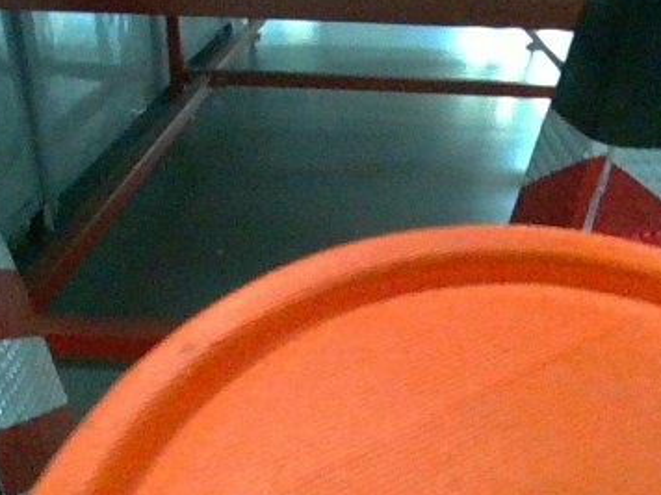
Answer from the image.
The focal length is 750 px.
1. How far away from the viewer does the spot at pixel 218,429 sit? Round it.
Approx. 7 centimeters
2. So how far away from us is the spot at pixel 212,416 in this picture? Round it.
Approx. 7 centimeters
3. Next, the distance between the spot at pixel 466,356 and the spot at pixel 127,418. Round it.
Approx. 3 centimeters
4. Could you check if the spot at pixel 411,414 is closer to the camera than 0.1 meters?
Yes
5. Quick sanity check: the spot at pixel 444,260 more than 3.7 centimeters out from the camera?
Yes
